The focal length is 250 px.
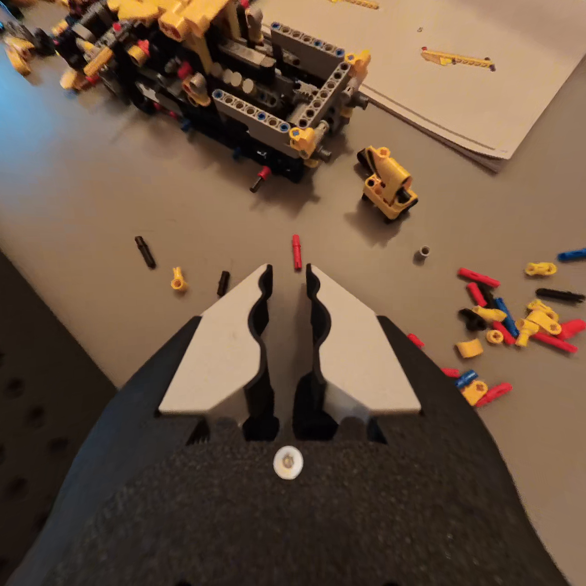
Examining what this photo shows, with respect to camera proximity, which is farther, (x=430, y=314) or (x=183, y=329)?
(x=430, y=314)

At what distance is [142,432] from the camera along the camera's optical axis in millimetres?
58

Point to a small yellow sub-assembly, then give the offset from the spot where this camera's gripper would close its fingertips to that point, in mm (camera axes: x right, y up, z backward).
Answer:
[387, 185], offset (58, 49, 4)

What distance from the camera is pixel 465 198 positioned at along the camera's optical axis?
0.174 metres

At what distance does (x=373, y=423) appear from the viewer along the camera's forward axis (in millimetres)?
63

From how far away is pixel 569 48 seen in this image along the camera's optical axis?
0.198 meters

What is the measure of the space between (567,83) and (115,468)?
1.156 ft

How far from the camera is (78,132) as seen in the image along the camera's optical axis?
19.9 cm

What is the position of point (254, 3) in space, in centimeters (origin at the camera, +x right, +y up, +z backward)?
(-3.5, 26.0, -22.0)

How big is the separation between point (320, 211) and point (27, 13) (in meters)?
0.348

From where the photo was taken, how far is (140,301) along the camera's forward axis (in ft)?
0.538

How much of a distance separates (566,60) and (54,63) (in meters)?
0.430

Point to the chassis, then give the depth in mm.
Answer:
(228,82), 160 mm

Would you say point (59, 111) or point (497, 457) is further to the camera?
point (59, 111)

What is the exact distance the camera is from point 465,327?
15.3cm

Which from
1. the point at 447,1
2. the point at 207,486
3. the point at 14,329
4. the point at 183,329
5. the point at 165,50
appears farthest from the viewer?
the point at 447,1

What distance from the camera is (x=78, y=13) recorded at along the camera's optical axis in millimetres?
194

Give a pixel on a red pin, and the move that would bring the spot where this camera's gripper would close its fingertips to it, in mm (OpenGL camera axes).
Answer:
[296,252], offset (3, 12, -11)

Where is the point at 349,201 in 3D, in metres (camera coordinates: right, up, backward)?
(0.041, 0.066, -0.177)

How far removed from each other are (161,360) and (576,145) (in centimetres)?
29.9
